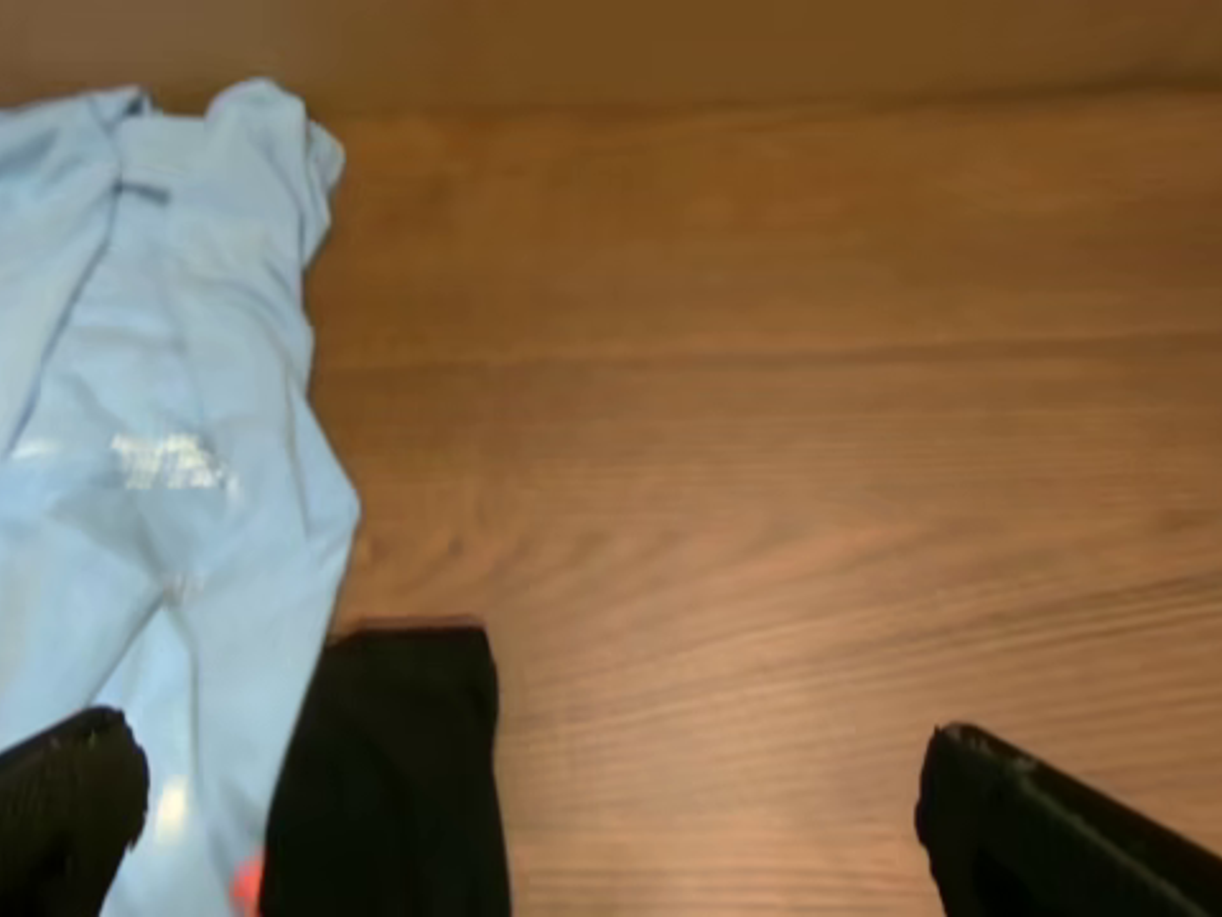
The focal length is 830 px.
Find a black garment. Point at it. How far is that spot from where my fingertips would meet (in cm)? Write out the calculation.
Where the fingertips would meet: at (524, 753), depth: about 9.5 cm
Black garment: at (385, 849), depth: about 30.1 cm
Forward = object depth - fingertip depth = 30.1 - 9.5 = 20.6 cm
Right of the fingertips: about -5.3 cm
Down from the fingertips: about 10.8 cm
Distance = sqrt(forward^2 + right^2 + down^2) = sqrt(20.6^2 + (-5.3)^2 + 10.8^2) = 23.9 cm
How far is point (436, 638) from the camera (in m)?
0.343
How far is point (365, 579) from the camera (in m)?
0.361
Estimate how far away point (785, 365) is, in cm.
40.3
